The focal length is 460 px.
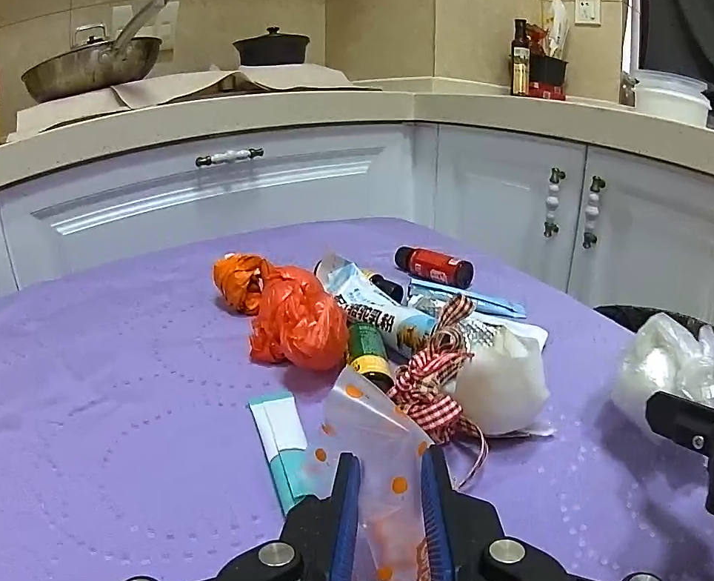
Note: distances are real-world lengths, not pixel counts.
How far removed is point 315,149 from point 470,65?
1.744ft

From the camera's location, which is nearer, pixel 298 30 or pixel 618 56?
pixel 618 56

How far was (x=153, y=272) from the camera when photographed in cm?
43.1

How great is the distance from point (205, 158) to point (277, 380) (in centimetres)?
55.8

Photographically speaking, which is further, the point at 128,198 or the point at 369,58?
the point at 369,58

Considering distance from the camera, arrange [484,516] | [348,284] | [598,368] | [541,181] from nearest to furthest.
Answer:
[484,516] < [598,368] < [348,284] < [541,181]

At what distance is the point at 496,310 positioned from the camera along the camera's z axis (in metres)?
0.31

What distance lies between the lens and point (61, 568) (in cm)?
12.9

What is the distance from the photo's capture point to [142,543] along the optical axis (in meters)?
0.15

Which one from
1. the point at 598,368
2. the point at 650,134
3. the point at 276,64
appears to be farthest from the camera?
the point at 276,64

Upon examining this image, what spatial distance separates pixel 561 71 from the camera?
1.09m

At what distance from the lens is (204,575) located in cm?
13.5

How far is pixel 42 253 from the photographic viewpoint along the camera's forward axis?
59.7cm

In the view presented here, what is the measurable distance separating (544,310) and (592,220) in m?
0.41

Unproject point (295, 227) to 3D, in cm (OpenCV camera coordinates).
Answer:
(-7.3, -7.7, 54.1)

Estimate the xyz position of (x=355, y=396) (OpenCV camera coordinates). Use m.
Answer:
(-0.001, 0.032, 0.136)

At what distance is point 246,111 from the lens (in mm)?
712

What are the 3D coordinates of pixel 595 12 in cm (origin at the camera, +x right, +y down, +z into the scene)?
(64.4, -82.3, 98.7)

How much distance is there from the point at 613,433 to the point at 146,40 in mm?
980

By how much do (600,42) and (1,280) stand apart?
1471 millimetres

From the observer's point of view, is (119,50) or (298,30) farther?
(298,30)

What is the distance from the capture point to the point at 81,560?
0.13m

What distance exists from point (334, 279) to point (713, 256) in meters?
0.55
